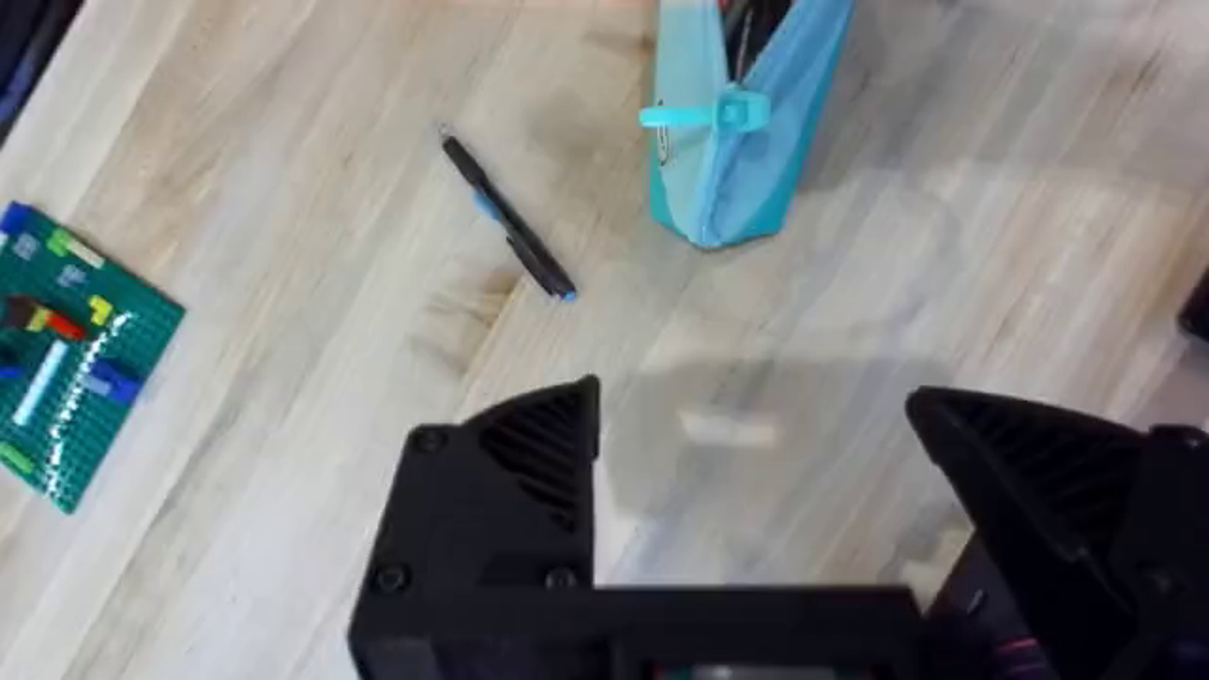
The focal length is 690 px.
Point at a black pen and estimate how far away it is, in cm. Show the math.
Location: (505, 214)
Edges: (442, 138), (568, 299)
Size in the image = sqrt((568 - 442)^2 + (299 - 138)^2) = 204 px
Real size ≈ 13.3 cm
Distance from the camera = focal length * real size / size in the image = 690 * 13.3 / 204 = 45.0 cm
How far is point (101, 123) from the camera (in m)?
0.499
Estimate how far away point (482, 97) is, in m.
0.442
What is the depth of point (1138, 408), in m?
0.355
